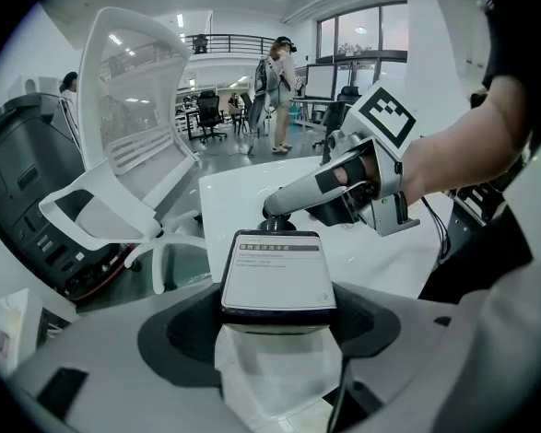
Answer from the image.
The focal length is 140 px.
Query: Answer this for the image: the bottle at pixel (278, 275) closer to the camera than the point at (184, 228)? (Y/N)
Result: Y
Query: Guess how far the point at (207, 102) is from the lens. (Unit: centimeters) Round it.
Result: 240 cm
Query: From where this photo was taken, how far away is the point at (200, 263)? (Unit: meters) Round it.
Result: 0.66 m
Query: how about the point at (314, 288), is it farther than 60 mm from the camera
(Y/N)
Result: Y
